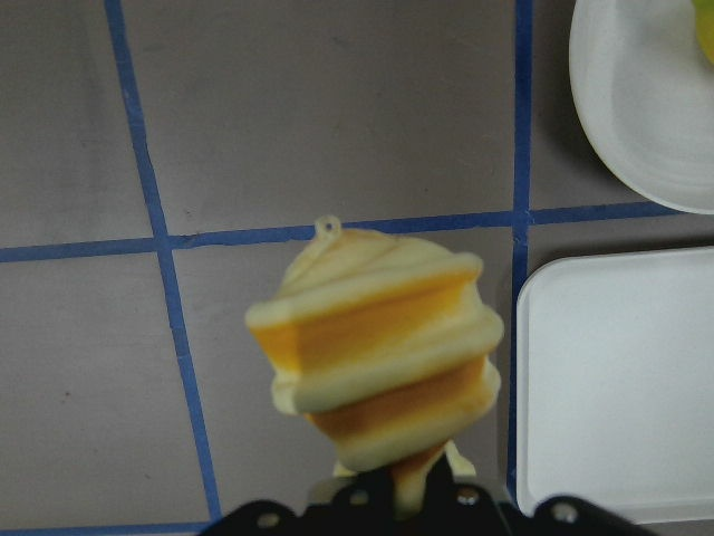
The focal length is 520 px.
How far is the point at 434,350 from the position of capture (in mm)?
113

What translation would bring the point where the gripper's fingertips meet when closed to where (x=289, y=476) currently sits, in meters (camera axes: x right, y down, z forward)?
(-0.066, 0.105, 0.246)

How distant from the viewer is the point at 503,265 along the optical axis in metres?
0.349

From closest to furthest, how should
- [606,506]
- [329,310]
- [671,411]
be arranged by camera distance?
[329,310] < [671,411] < [606,506]

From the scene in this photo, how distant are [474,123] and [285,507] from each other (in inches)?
10.51

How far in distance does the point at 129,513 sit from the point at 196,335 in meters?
0.175

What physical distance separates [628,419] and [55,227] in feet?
1.402

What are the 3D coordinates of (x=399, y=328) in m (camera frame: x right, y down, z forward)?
(0.009, 0.013, 0.113)

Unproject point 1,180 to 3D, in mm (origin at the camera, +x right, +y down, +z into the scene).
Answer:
(-232, -57, 335)

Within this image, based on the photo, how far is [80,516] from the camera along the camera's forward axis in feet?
1.386

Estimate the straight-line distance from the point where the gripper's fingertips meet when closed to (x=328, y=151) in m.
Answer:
0.214

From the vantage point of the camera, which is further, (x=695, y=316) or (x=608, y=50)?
(x=695, y=316)

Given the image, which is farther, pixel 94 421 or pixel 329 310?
pixel 94 421

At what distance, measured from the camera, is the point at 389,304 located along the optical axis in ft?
0.368

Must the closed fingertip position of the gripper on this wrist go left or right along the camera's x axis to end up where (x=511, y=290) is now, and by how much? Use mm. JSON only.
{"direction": "right", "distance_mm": 92}

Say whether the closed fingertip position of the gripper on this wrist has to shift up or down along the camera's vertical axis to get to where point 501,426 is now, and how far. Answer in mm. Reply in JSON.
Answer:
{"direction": "down", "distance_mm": 61}

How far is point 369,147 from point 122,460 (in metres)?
0.306

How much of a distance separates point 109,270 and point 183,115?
4.68 inches

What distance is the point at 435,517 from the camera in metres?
0.109

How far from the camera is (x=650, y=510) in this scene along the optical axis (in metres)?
0.405

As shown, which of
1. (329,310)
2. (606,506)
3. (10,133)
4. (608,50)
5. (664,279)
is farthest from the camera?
(606,506)

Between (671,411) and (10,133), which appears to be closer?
(10,133)

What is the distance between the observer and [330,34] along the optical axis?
1.002 feet

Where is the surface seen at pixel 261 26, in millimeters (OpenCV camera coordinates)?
(-57, -142, 305)

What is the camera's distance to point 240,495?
0.413m

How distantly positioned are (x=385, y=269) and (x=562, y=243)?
26.3 cm

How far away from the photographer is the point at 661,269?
0.346 m
